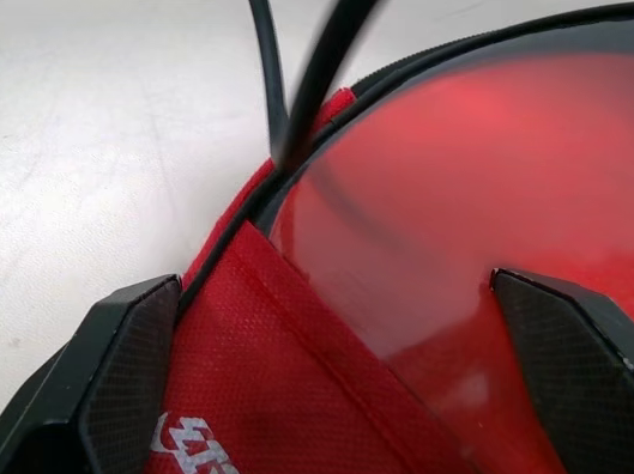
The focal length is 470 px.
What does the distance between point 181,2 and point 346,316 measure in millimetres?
138

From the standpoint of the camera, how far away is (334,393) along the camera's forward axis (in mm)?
90

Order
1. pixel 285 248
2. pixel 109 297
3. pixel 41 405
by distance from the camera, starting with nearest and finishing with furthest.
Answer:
pixel 41 405, pixel 109 297, pixel 285 248

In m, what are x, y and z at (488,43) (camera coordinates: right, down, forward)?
(0.047, -0.054, 0.135)

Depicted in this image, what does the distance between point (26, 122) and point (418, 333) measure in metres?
0.130

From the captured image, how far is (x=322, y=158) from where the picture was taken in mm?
111

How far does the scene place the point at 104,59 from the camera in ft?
0.515

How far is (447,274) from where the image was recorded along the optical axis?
0.349 feet

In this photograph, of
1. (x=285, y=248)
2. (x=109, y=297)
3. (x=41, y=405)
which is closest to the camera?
(x=41, y=405)

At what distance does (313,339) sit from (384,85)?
0.067 m

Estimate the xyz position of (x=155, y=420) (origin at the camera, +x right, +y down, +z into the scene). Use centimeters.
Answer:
(-2.8, 3.2, 8.0)

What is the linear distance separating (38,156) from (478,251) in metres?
0.124

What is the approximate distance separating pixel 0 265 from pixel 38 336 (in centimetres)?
2.4

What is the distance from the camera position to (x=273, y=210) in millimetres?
107

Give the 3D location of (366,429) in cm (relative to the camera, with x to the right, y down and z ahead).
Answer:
(0.9, 3.6, 8.7)

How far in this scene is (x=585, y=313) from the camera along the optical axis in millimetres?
75

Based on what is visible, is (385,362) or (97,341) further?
(385,362)

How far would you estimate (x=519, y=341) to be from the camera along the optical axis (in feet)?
0.306

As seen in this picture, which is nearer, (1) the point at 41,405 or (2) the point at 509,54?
(1) the point at 41,405

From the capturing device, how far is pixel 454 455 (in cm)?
8.6

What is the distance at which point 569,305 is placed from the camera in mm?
78

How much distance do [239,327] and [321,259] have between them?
0.077 feet

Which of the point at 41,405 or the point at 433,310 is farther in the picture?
the point at 433,310
